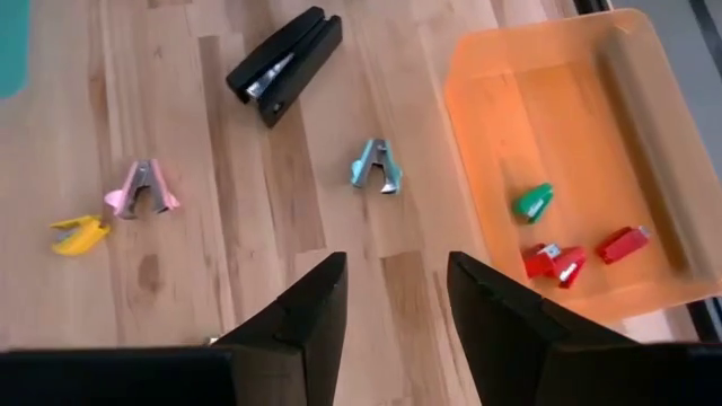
[request] Give the lateral move that would center the gripper on the orange tray located at <587, 147>. I need it in inches.
[reply] With respect to the gripper tips, the lateral displacement of the orange tray located at <587, 147> is 8.3 inches to the right.
[request] Is 6.9 inches more than the distance from the fingertips to the stapler located at <285, 64>? Write 1 for yes and 0 for no.
[reply] 0
